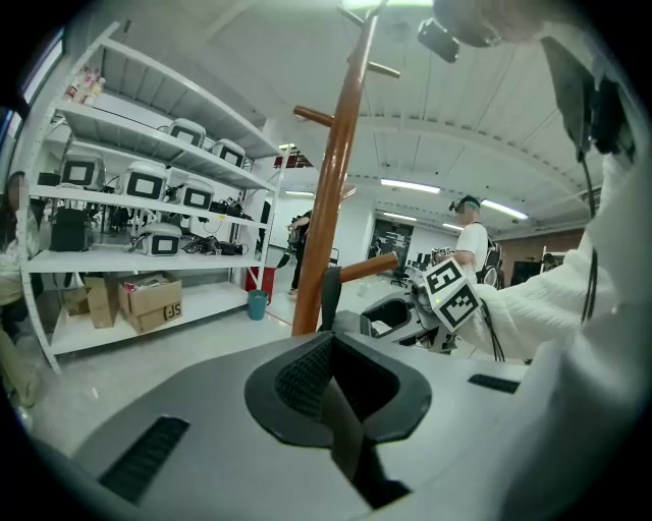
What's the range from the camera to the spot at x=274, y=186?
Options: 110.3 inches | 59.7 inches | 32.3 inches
59.7 inches
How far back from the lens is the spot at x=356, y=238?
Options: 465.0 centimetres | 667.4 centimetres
465.0 centimetres
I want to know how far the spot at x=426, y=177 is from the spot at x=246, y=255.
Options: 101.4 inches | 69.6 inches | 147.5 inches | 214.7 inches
147.5 inches
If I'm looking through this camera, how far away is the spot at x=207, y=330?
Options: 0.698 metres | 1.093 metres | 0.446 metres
1.093 metres
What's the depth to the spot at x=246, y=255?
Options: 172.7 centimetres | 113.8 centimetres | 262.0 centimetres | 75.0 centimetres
172.7 centimetres
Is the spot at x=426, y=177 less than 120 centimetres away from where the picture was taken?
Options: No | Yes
No
